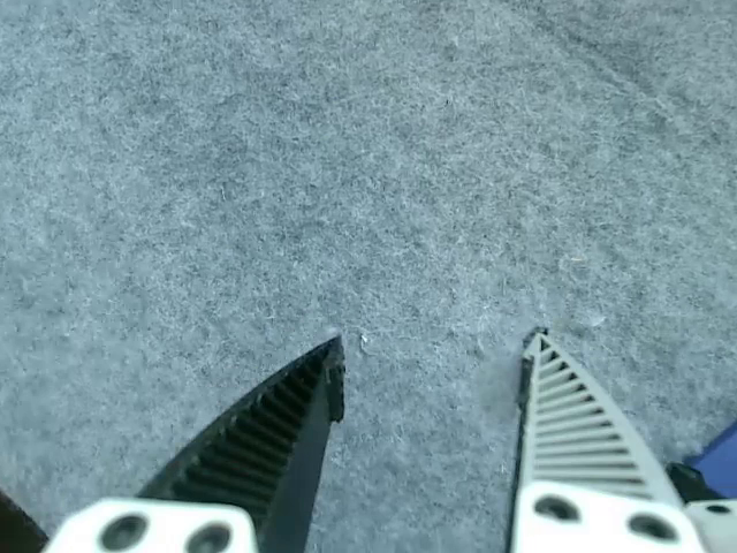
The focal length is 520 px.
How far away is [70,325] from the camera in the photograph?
228mm

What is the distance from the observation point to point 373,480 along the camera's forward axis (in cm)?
20.4

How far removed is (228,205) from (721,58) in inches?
8.50

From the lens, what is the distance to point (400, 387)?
0.208m

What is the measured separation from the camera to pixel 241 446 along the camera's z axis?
0.312 feet

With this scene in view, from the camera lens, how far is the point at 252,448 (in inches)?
3.75

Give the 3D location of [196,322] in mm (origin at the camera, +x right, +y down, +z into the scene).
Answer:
(-74, 20, 224)

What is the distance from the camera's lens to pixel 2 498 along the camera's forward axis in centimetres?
21.7

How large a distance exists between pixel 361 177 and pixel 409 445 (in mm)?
112

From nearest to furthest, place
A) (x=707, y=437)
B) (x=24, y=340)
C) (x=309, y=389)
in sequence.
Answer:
(x=309, y=389) < (x=707, y=437) < (x=24, y=340)

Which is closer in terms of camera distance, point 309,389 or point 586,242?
point 309,389

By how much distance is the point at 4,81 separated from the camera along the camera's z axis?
252mm

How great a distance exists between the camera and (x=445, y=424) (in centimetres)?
20.4

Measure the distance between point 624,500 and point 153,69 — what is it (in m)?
0.253

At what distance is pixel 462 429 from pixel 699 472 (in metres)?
0.084

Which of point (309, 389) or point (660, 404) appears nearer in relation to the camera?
point (309, 389)

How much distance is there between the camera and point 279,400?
0.110 m

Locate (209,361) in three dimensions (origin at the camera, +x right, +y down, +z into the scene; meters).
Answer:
(-0.067, 0.036, 0.221)

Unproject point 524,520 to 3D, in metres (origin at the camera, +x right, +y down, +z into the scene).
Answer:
(0.022, 0.034, 0.073)

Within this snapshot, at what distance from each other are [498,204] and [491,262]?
2.4 cm

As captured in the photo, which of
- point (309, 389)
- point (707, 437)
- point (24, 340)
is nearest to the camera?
point (309, 389)

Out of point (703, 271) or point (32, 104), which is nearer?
point (703, 271)

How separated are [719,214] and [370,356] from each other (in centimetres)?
14.8
